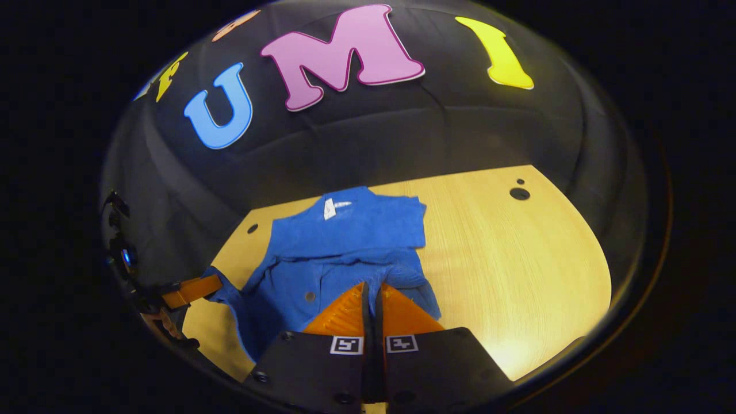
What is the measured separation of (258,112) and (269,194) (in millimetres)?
367

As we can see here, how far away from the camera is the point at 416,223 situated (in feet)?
1.172

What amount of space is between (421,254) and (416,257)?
0.026 m

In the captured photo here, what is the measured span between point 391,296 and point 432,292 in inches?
6.58

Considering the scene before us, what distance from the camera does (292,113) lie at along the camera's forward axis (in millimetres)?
391

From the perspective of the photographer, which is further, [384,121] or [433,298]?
[384,121]

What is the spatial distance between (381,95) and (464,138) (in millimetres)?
247

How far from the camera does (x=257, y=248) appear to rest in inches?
18.81

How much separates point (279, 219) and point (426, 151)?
50.4 centimetres

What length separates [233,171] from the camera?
54.6 centimetres

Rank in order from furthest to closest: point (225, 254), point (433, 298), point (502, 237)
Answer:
1. point (225, 254)
2. point (502, 237)
3. point (433, 298)

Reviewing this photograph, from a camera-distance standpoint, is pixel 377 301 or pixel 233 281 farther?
pixel 233 281

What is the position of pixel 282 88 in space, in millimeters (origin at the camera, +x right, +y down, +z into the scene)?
(-224, -360, 330)

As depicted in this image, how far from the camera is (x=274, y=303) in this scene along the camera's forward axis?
28.7cm

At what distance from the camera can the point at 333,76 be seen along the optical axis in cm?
31.0

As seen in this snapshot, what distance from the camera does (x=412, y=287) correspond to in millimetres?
249

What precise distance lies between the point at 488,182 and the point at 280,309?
60.6 cm

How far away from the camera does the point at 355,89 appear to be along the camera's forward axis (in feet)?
1.105

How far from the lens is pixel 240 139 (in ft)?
1.450

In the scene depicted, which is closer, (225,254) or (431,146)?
(431,146)

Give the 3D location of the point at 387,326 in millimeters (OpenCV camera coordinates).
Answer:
(10, 70, 80)

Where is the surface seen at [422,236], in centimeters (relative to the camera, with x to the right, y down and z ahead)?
(10.2, 5.2, 33.3)

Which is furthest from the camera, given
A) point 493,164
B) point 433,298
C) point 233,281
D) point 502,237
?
point 493,164
